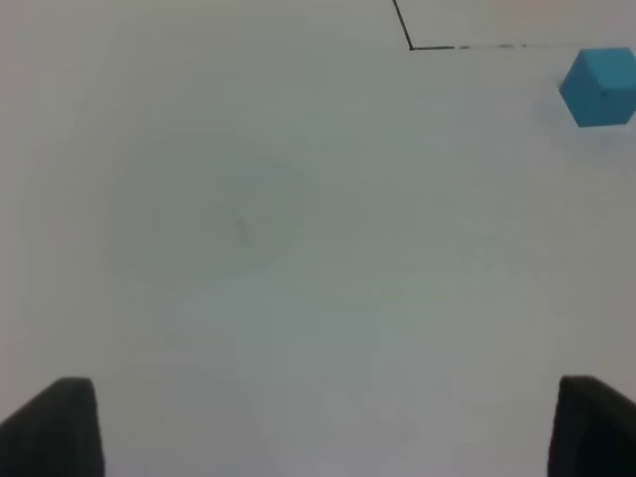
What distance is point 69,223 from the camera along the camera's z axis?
403 mm

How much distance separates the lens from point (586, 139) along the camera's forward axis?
0.491 meters

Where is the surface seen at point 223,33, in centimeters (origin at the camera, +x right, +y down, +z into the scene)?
(-7.0, -15.2, 50.9)

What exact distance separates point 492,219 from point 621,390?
0.409ft

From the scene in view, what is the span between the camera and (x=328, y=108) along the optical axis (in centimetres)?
48.0

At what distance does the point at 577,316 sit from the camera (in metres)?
0.408

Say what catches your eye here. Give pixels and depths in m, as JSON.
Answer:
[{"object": "bare white table", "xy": [230, 240], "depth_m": 0.409}]

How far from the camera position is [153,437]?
1.115ft

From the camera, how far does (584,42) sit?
21.72 inches

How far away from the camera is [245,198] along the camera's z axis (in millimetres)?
428

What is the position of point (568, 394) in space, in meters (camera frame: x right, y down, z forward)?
(0.042, 0.026, 0.116)

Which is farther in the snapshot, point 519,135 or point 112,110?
point 519,135

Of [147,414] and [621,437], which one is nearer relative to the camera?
[621,437]

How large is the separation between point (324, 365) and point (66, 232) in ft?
0.550

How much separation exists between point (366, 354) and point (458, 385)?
52mm

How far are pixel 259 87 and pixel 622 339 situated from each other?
28.4 centimetres

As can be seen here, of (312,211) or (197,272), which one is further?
(312,211)

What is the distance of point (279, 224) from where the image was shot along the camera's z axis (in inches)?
16.53
